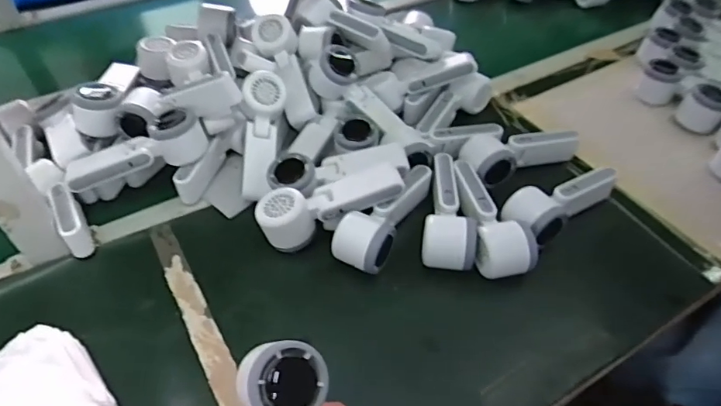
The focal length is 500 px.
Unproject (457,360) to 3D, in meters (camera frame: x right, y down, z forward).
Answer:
(0.097, 0.158, 0.501)

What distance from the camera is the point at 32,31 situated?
1.050 m

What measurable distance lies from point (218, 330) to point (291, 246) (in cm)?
12.1

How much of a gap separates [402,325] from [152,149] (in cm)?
36.5

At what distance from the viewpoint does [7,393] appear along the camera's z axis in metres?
0.417

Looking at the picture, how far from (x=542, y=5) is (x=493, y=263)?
29.85 inches

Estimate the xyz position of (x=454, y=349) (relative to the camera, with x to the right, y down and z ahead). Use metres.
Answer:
(0.096, 0.150, 0.510)

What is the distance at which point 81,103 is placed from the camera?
0.634 m

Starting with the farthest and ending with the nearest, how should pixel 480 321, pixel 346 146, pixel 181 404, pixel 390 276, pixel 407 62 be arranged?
1. pixel 407 62
2. pixel 346 146
3. pixel 390 276
4. pixel 480 321
5. pixel 181 404

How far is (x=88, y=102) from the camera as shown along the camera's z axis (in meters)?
0.634

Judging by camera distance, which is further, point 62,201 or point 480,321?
point 62,201

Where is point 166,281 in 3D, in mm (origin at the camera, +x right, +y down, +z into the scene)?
(-213, 86, 547)

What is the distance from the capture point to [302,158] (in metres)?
0.603

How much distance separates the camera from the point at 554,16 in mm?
1061

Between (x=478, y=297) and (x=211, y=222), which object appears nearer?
(x=478, y=297)

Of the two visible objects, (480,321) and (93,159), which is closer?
(480,321)

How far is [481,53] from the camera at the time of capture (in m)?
1.112

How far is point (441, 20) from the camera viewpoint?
109.8 centimetres

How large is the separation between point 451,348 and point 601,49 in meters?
0.651

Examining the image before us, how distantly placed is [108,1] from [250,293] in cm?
87.6

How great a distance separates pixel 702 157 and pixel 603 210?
0.201 m

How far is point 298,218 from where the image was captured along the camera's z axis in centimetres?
54.8

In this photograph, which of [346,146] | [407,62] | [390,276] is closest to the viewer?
[390,276]
